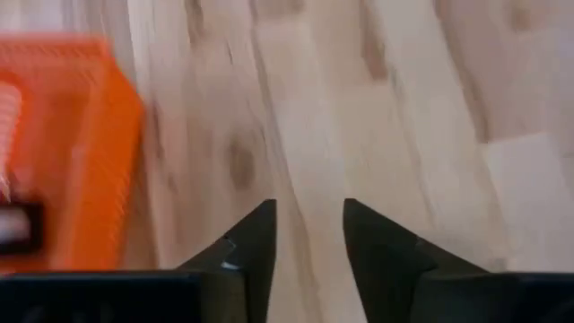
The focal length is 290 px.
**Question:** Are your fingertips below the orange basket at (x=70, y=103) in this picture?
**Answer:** yes

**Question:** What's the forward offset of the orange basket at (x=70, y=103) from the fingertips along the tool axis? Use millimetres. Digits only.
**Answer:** 117

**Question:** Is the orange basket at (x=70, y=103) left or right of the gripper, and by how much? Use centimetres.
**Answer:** left 17.2

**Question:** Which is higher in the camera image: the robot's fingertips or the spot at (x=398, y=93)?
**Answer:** the spot at (x=398, y=93)

